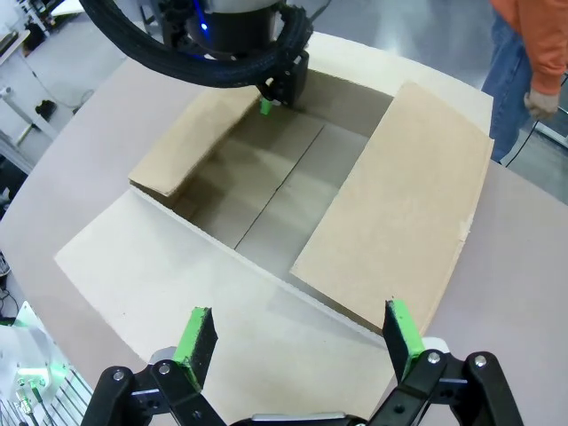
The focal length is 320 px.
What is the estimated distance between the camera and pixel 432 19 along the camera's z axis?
1.658m

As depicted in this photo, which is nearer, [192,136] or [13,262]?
[192,136]

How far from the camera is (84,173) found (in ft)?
1.706

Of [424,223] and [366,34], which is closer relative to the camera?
[424,223]

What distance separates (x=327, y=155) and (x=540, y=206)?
1.071ft

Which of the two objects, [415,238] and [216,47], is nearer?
[216,47]

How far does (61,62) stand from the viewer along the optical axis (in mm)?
2571

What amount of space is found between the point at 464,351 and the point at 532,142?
1593 mm

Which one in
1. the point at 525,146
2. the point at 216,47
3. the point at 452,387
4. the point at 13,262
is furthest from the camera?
the point at 525,146

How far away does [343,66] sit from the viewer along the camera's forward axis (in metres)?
0.391

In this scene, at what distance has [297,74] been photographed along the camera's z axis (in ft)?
0.833

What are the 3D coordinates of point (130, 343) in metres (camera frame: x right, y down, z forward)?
(-0.132, 0.104, 0.240)

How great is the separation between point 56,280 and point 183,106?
0.383 metres

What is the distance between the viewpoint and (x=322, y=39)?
448 millimetres

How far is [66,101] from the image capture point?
86.95 inches

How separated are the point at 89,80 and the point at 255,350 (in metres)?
2.937

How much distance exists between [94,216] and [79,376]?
356 mm

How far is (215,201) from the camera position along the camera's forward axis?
43.8 centimetres

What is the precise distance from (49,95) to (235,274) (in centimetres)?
327.4

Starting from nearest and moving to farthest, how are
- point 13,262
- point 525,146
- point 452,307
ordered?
1. point 452,307
2. point 13,262
3. point 525,146

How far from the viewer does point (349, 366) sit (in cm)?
23.5

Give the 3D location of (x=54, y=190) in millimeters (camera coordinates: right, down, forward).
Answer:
(-458, -62, 523)

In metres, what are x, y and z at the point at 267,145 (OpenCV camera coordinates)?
(-0.025, -0.113, 0.464)
